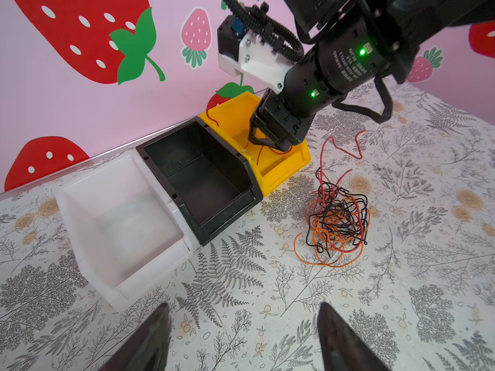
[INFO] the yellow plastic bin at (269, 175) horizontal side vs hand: right
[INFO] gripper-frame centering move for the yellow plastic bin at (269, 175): 4.3 cm right and 4.1 cm down
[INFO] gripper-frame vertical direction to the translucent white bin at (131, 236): down
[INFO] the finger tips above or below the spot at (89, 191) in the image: below
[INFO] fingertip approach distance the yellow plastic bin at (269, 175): 25.7 cm
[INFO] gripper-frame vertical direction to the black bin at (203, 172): down
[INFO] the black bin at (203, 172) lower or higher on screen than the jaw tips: higher
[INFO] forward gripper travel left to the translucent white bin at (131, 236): 21.2 cm
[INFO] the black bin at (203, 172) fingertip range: 33.7 cm
